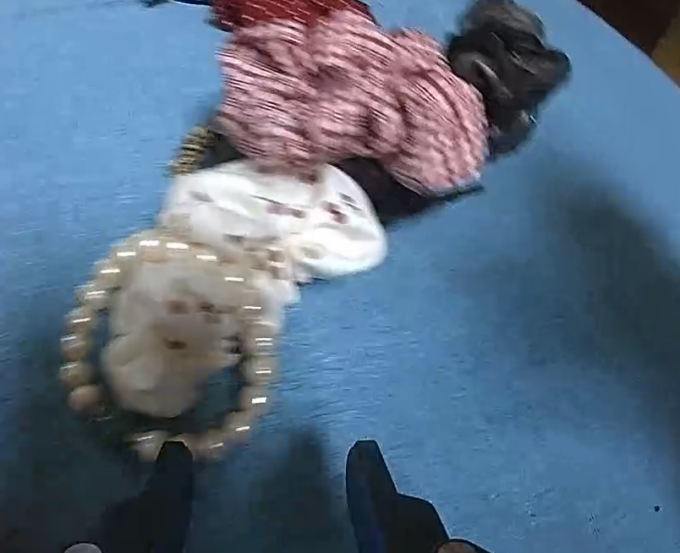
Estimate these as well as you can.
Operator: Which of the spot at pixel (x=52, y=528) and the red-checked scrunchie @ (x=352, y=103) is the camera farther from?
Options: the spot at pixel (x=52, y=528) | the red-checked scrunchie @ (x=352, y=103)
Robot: the red-checked scrunchie @ (x=352, y=103)
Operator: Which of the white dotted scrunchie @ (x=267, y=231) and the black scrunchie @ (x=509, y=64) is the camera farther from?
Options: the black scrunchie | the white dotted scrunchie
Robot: the black scrunchie
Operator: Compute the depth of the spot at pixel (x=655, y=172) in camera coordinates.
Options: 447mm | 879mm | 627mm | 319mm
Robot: 319mm
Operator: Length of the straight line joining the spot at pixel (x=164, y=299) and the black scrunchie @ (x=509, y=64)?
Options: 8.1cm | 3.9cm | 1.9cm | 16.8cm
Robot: 16.8cm
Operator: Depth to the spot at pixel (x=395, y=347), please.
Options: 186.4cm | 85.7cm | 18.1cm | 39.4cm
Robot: 18.1cm
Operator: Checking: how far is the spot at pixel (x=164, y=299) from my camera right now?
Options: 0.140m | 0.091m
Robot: 0.140m
